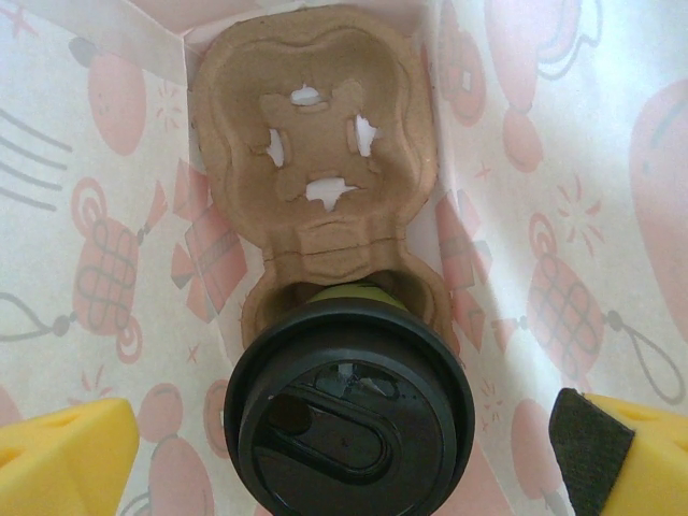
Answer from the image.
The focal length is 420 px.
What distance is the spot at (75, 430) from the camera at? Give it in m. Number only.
0.074
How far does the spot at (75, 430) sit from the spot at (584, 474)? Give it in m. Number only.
0.096
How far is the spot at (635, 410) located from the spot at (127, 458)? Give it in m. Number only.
0.104
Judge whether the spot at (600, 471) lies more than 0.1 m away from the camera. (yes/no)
no
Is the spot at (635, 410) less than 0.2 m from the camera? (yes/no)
yes
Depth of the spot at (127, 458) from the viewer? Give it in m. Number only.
0.091
